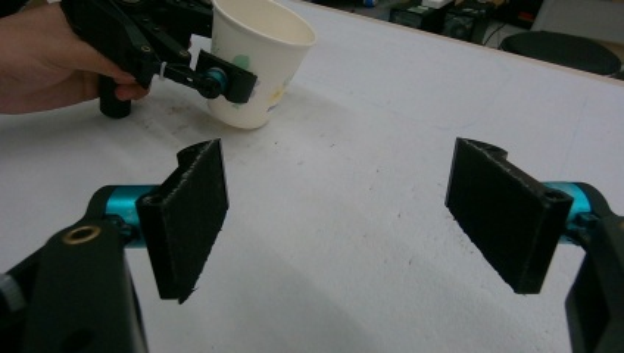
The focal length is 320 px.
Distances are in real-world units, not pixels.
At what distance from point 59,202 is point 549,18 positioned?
1903 millimetres

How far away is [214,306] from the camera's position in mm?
157

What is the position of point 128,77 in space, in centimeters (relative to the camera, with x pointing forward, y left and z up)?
(22.4, 12.9, 7.0)

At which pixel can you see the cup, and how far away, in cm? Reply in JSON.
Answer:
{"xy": [258, 44], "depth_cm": 20.6}

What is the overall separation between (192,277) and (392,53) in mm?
372

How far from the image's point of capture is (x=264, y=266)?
0.569 ft

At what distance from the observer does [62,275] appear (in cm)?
5.5

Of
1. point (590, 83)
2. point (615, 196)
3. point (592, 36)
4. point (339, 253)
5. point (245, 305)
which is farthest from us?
point (592, 36)

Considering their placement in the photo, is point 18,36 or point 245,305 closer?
point 245,305

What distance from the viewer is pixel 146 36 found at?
19.8 cm

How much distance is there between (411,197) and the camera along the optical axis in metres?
0.212

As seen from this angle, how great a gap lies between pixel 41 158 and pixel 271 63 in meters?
0.188

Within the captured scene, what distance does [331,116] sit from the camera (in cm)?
28.2

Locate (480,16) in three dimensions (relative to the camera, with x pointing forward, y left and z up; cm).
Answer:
(151.7, -80.7, 76.1)

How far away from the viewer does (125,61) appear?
0.192 m

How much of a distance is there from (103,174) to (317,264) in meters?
0.167

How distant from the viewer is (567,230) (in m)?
0.076

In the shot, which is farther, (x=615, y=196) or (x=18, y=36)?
(x=615, y=196)
